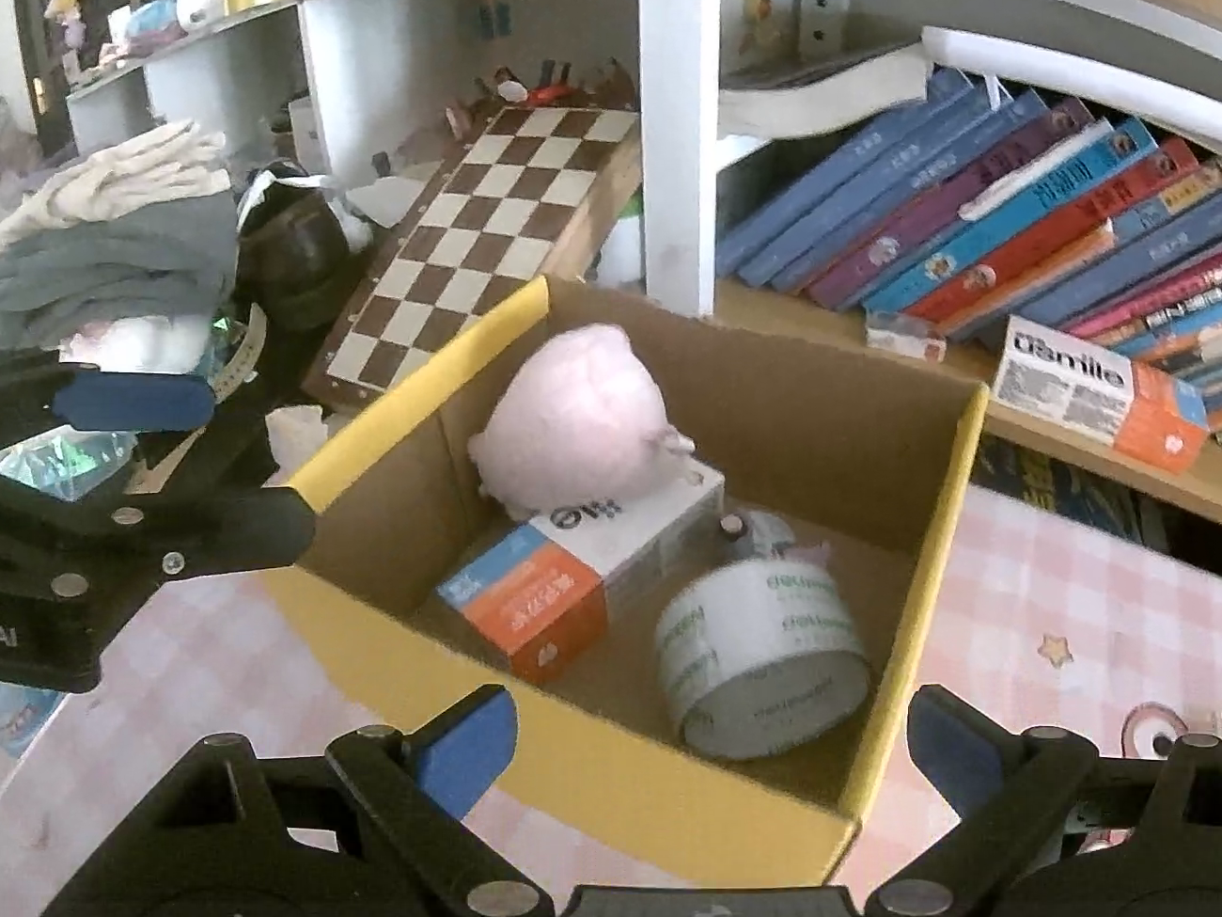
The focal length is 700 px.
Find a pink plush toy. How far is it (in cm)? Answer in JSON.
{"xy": [577, 418], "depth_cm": 28.7}
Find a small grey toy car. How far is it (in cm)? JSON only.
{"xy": [746, 531], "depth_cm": 33.0}
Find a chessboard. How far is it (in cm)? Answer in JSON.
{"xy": [488, 212], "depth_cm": 42.8}
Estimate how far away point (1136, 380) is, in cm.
37.9
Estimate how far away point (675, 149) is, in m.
0.360
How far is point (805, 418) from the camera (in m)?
0.343
